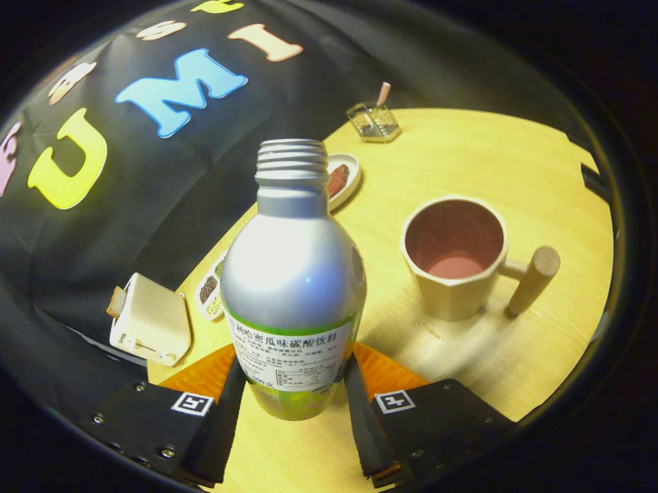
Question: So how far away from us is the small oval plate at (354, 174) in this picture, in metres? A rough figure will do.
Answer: 0.41 metres.

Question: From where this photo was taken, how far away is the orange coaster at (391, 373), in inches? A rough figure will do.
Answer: 4 inches.

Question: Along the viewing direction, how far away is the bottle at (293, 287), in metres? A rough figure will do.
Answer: 0.07 metres.

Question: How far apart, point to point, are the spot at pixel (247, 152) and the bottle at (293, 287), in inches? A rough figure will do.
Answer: 27 inches.

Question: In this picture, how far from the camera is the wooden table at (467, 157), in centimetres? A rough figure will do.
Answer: 33 centimetres.

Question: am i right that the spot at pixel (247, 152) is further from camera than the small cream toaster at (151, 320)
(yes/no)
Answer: Yes.

